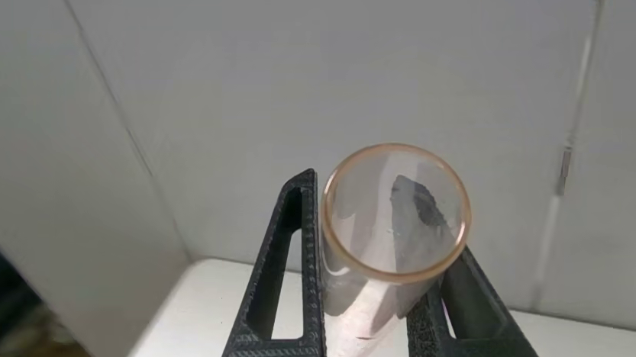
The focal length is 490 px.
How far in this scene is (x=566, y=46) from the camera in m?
0.32

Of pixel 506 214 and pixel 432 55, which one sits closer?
pixel 432 55

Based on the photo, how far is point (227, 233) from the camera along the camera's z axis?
573mm

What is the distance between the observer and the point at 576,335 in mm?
457

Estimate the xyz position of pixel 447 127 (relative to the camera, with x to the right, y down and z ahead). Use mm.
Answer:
(99, -39, 381)

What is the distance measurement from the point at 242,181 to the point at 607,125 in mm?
325

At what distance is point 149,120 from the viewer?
495 mm

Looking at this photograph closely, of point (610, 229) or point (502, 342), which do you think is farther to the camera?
point (610, 229)

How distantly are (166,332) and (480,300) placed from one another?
0.52m

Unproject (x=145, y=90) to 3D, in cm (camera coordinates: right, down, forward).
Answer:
(-16.3, -8.3, 47.0)

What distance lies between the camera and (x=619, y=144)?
34.4 cm

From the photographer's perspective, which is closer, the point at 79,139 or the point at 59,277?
the point at 79,139

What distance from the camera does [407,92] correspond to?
0.38 metres

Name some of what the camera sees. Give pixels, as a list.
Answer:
- empty clear test tube (394, 212)

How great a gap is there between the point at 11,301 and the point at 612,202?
1.31 m

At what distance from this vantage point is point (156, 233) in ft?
2.08

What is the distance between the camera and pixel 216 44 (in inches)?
16.06

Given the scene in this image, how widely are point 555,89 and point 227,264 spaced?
42.1 cm
